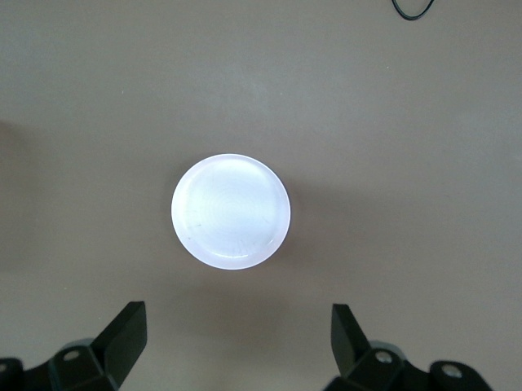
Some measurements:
Taken left-right from the claw, the pink plate at (230, 211) is located 3.8 cm to the left.
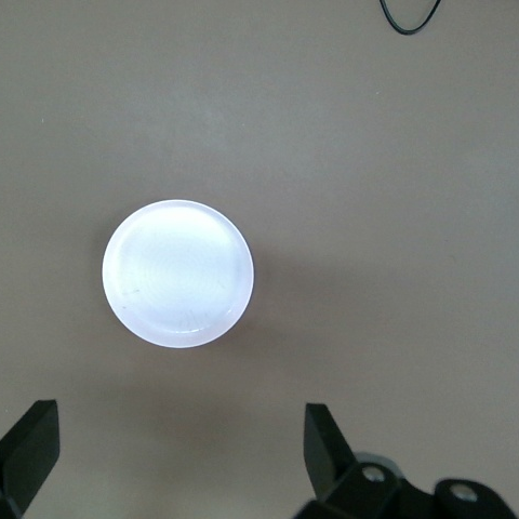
Taken left-right from the claw, the pink plate at (176, 274) is located 3.2 cm to the left.
